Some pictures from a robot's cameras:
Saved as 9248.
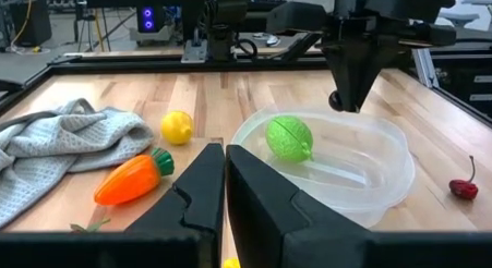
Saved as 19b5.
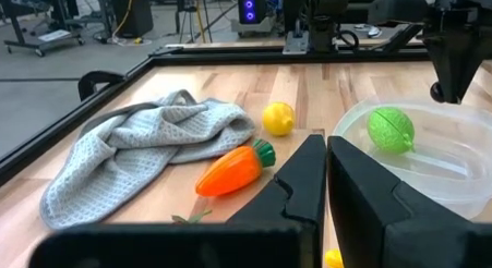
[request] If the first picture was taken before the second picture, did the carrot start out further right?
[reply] no
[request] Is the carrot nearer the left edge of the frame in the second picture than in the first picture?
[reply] no
